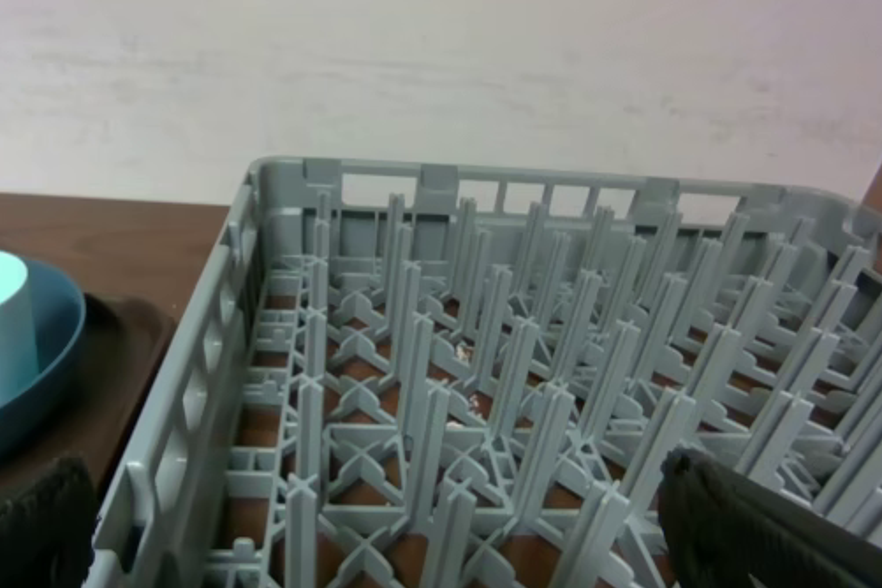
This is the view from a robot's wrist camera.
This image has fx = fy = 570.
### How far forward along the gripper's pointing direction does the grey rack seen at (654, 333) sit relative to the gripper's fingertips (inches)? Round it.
7 in

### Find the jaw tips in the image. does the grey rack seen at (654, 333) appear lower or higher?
higher

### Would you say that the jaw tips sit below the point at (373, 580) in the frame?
no

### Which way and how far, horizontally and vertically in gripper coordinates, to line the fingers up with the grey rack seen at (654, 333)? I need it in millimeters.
right 149 mm, then down 71 mm

